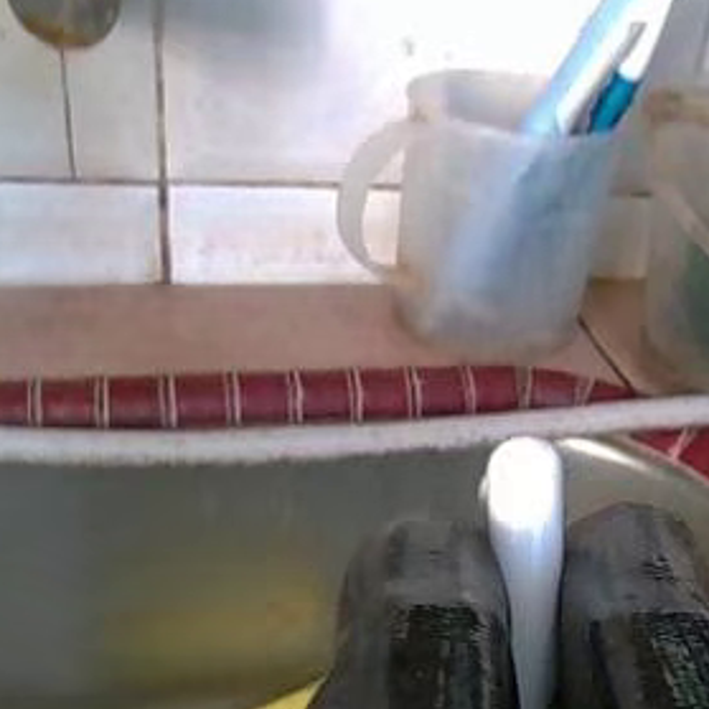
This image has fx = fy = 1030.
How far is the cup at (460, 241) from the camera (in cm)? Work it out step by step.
Actual span ~ 9.3 cm
Opposite edges: (435, 342), (504, 74)
Span in pixels = sqrt((504 - 435)**2 + (342 - 74)**2) = 277 px
Depth = focal length * actual span / span in pixels = 1030 * 9.3 / 277 = 34.6 cm
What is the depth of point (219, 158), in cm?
35.1
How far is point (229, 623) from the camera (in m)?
0.350
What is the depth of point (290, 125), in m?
0.350
